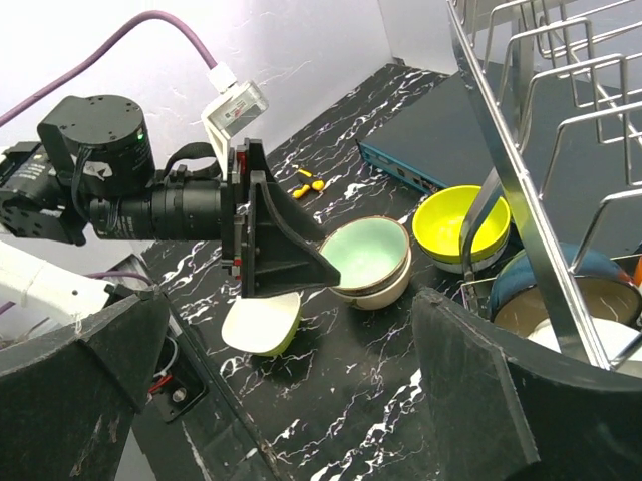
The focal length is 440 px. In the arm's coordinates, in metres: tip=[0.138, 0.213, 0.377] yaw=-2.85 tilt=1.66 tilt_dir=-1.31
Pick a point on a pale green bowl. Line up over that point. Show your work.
Pale green bowl: pixel (366, 248)
Going straight down, the gripper lands: below the picture
Offset right in the picture ≈ -0.024 m
Offset up in the picture ≈ 0.314 m
Picture right, in the arm's axes = (cos(yaw), sin(yaw)) = (cos(-2.85), sin(-2.85)) = (-0.958, -0.287)
Picture up, in the arm's axes = (-sin(yaw), cos(yaw)) = (0.287, -0.958)
Move = offset right · picture right + offset up · picture up = -0.024 · (-0.958, -0.287) + 0.314 · (0.287, -0.958) = (0.113, -0.294) m
Goal = tip + move = (0.138, 0.213) + (0.113, -0.294) = (0.251, -0.081) m
Distance to move = √(0.113² + (-0.294)²) = 0.315 m
Lined up before the move (within 0.02 m)? 0.315 ≥ 0.02, so no
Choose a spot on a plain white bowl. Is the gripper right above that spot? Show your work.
Plain white bowl: pixel (263, 318)
Going straight down, the gripper lands: below the picture
Offset right in the picture ≈ -0.178 m
Offset up in the picture ≈ 0.254 m
Picture right, in the arm's axes = (cos(yaw), sin(yaw)) = (cos(-2.85), sin(-2.85)) = (-0.958, -0.287)
Picture up, in the arm's axes = (-sin(yaw), cos(yaw)) = (0.287, -0.958)
Move = offset right · picture right + offset up · picture up = -0.178 · (-0.958, -0.287) + 0.254 · (0.287, -0.958) = (0.243, -0.192) m
Goal = tip + move = (0.138, 0.213) + (0.243, -0.192) = (0.381, 0.021) m
Distance to move = √(0.243² + (-0.192)²) = 0.310 m
Lined up (within 0.02 m)? 0.310 ≥ 0.02, so no
